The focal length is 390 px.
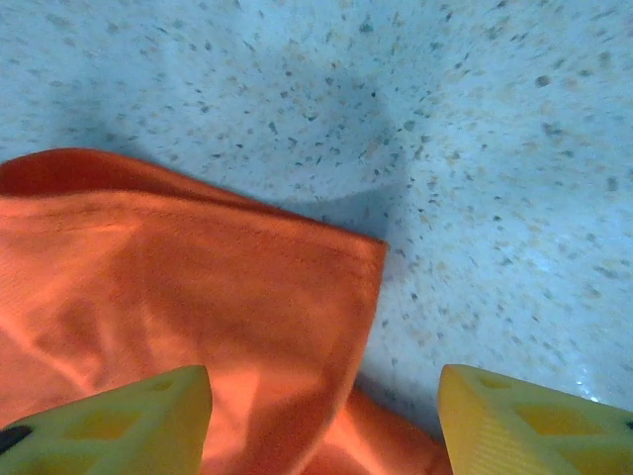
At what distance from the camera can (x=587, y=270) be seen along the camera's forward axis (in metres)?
0.13

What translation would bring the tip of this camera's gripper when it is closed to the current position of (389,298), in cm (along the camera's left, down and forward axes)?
(-2.5, -1.4, 4.8)

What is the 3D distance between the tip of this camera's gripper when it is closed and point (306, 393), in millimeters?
54

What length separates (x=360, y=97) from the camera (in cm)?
13.2

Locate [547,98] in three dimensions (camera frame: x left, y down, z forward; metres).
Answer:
(-0.072, -0.045, 0.121)

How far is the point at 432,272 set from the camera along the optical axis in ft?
0.45

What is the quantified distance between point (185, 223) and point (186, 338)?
0.04 meters

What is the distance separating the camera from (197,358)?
0.15m

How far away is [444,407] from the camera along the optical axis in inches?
3.53

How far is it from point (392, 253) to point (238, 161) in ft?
0.21

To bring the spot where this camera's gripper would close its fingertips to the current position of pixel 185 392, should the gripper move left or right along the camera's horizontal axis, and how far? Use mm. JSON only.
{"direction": "left", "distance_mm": 28}

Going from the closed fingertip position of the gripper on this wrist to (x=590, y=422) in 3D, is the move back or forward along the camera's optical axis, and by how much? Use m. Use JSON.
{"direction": "back", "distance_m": 0.029}

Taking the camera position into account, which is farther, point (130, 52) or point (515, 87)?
point (130, 52)

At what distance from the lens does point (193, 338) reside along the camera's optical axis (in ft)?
0.49

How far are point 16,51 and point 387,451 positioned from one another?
0.695 ft

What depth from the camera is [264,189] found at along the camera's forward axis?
0.14 m

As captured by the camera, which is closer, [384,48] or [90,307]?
[384,48]

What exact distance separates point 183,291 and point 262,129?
6.9 cm

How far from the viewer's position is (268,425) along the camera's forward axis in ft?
0.49

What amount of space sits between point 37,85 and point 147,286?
0.307ft

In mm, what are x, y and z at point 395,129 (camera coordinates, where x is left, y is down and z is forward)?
(-26, -38, 131)

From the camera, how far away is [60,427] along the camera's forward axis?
0.212ft

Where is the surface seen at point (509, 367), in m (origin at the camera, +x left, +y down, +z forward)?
(-0.068, 0.045, 0.137)

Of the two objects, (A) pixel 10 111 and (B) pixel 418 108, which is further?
(A) pixel 10 111

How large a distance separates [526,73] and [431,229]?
57 millimetres
